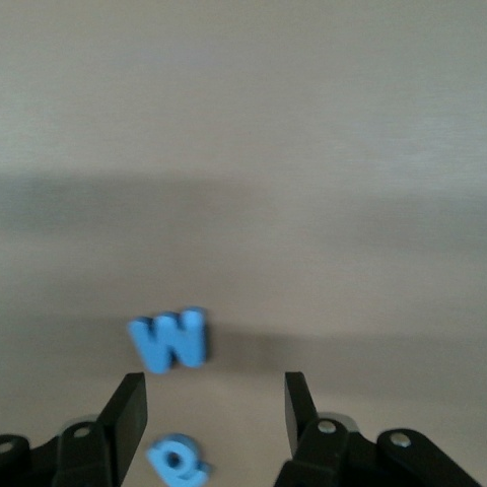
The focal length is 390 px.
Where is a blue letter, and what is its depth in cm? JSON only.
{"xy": [164, 337], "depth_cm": 21.2}
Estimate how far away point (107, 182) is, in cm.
20.3
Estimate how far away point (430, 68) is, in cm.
18.9
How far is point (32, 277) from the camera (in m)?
0.214
